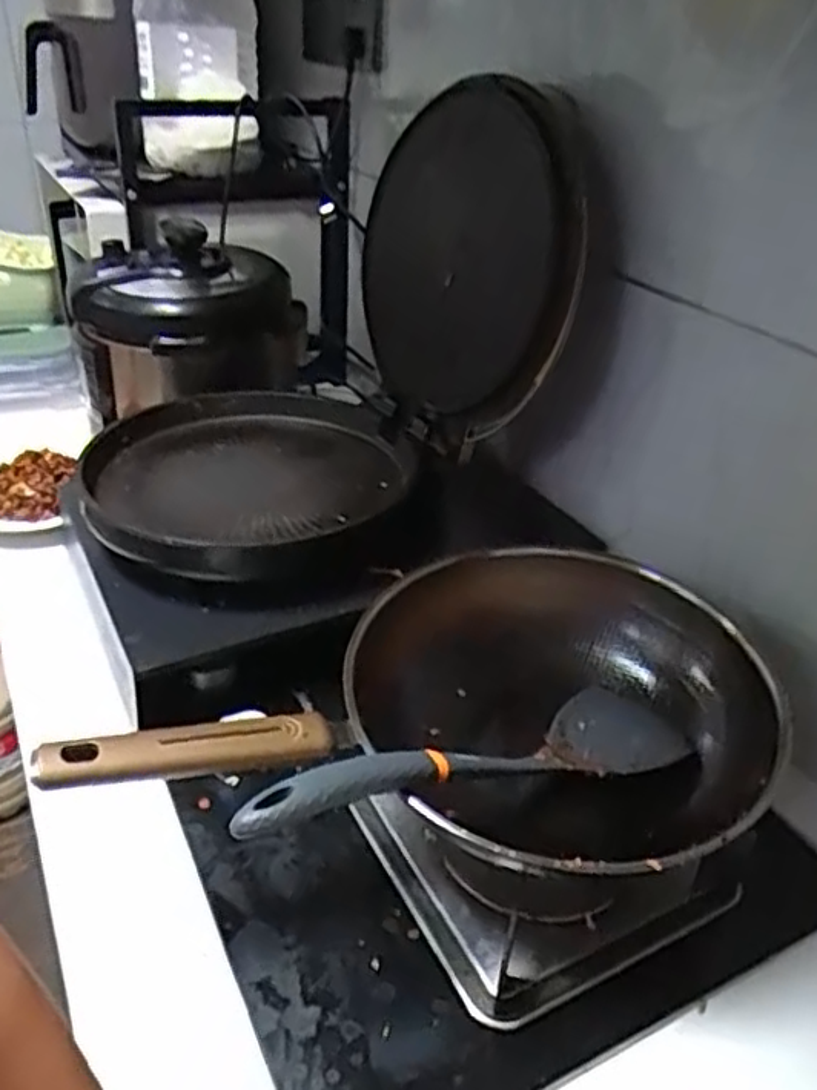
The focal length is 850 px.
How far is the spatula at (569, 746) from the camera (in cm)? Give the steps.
Endpoints: (231, 819), (690, 743)
Physical size ≈ 31.3 cm
Apparent size = sqrt((690 - 231)^2 + (819 - 743)^2) = 465 px
Distance = focal length * physical size / apparent size = 850 * 31.3 / 465 = 57.2 cm
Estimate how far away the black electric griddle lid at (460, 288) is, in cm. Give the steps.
Endpoints: (507, 75), (443, 453)
Physical size ≈ 39.9 cm
Apparent size = sqrt((507 - 443)^2 + (453 - 75)^2) = 383 px
Distance = focal length * physical size / apparent size = 850 * 39.9 / 383 = 88.6 cm
